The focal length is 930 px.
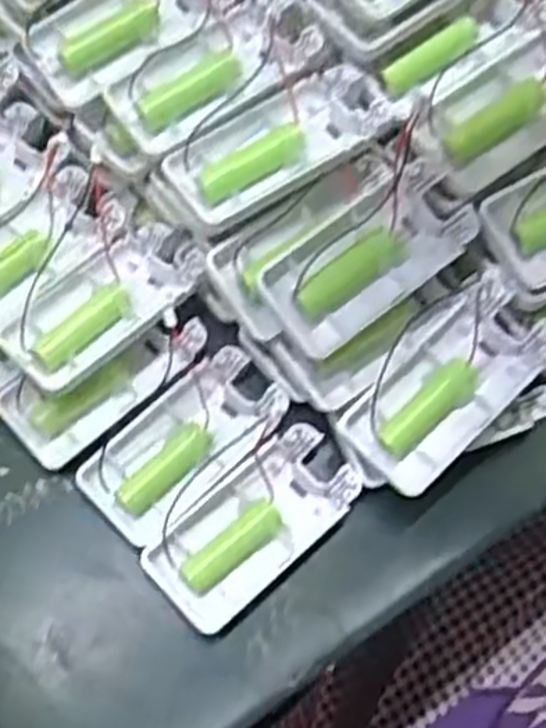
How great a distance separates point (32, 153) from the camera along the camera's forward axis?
0.442 meters

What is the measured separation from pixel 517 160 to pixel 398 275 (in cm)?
7.1

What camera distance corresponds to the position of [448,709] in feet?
1.925

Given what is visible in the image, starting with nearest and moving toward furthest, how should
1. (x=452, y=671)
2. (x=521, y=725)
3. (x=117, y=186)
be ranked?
(x=117, y=186) < (x=521, y=725) < (x=452, y=671)

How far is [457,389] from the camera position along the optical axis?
0.399 meters

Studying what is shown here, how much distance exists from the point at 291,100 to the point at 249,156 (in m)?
0.036

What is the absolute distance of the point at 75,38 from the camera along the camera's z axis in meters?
0.425

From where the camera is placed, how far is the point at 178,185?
406 mm

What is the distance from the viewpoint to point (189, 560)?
0.387 metres

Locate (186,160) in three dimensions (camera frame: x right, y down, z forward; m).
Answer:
(-0.038, -0.087, 0.406)

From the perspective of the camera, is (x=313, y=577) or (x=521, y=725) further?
(x=521, y=725)

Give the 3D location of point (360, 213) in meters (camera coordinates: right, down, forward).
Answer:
(0.036, -0.063, 0.404)

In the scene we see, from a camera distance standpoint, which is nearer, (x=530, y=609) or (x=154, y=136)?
(x=154, y=136)

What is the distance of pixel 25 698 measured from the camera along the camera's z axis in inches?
14.41

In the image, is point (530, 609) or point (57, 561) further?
point (530, 609)

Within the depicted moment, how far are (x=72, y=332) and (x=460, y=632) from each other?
346 mm

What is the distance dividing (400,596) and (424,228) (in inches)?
6.26

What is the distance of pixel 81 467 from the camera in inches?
15.60

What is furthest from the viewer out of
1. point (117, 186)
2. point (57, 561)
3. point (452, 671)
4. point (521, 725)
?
point (452, 671)

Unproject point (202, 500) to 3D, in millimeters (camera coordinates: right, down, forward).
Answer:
(-31, 60, 399)

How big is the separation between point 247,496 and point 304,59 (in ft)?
0.637

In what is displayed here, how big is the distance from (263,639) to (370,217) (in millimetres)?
182

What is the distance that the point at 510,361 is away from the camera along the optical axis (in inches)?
16.23
